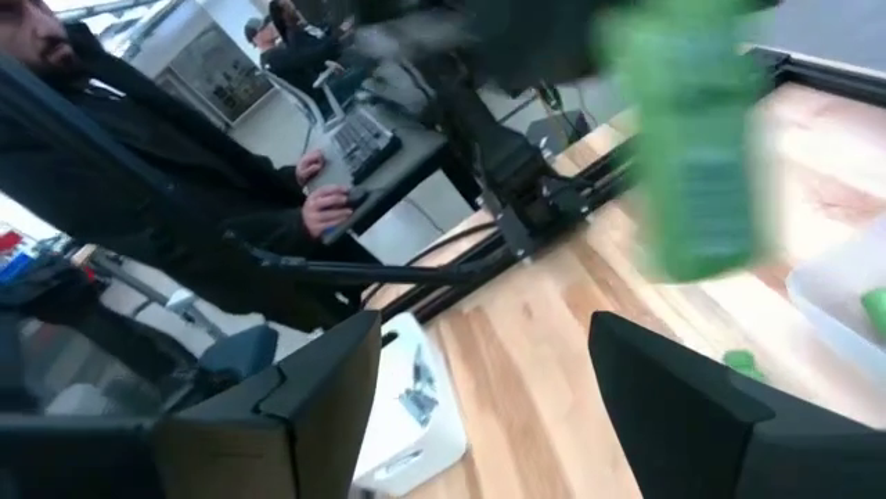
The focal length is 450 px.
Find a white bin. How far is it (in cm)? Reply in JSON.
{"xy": [828, 283], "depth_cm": 40.4}
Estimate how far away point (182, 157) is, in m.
1.046
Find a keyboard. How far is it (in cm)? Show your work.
Position in the image: (364, 140)
Opposite edges: (342, 160), (381, 125)
Apparent size = √((381 - 342)² + (160 - 125)²) = 52 px
Physical size ≈ 14.1 cm
Distance = focal length × physical size / apparent size = 450 × 14.1 / 52 = 122.0 cm
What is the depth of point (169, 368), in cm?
69.7
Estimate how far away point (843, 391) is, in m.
0.351
